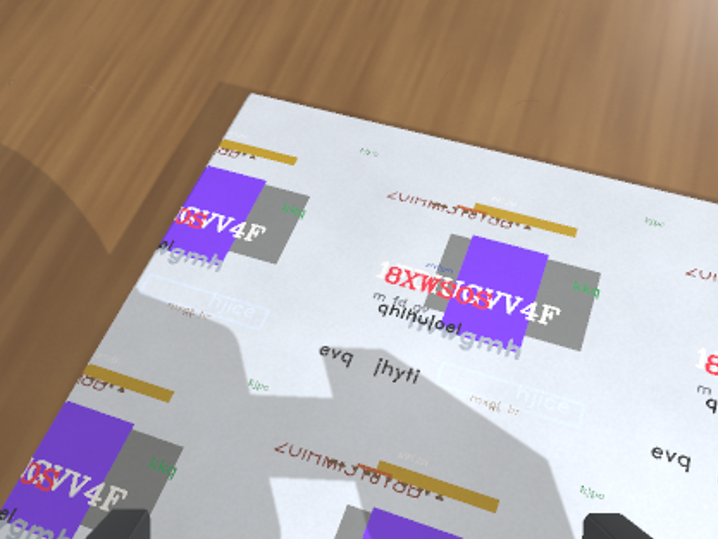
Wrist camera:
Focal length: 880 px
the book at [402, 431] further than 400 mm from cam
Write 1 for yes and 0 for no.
0
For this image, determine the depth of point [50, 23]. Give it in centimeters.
I'd say 30.4 cm.
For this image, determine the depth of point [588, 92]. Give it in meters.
Estimated at 0.279 m.
